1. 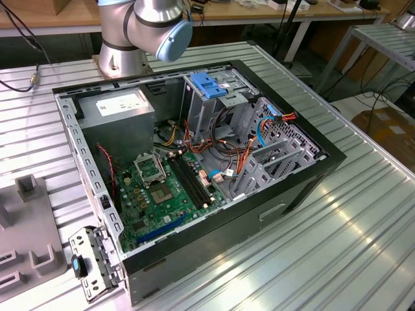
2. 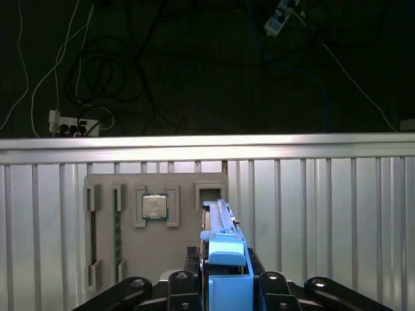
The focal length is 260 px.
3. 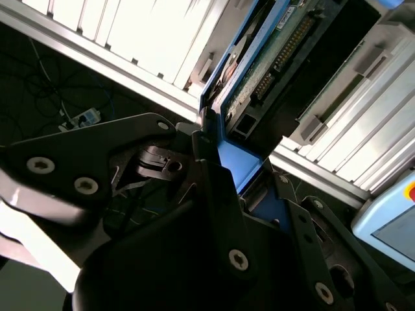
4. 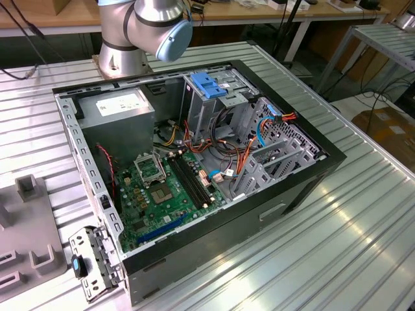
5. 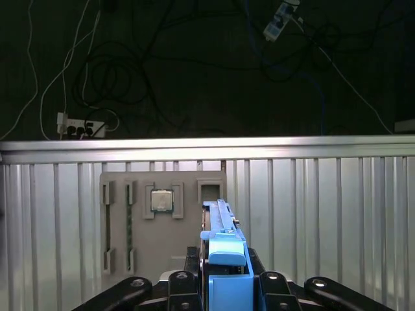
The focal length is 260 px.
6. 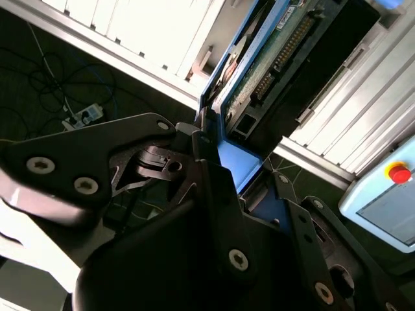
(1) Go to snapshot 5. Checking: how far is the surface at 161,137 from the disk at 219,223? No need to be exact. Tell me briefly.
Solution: 1128 millimeters
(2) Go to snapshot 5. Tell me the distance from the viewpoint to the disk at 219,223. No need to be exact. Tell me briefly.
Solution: Roughly 169 millimeters from the viewpoint.
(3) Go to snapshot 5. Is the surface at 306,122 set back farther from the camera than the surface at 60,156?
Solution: Yep
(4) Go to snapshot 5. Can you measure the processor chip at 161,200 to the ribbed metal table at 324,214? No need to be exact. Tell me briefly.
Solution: Roughly 279 millimeters.
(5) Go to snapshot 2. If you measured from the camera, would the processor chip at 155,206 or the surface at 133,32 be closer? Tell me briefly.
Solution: That would be the processor chip at 155,206.
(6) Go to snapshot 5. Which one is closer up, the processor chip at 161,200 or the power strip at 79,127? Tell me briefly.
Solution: Closer: the processor chip
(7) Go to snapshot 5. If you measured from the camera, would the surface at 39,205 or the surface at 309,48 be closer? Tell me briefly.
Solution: It looks like the surface at 39,205 is nearer.
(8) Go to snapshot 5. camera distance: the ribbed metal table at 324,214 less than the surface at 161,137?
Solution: Yep
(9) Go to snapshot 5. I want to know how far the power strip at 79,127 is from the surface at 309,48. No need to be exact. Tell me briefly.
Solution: It comes to 1202 millimeters.
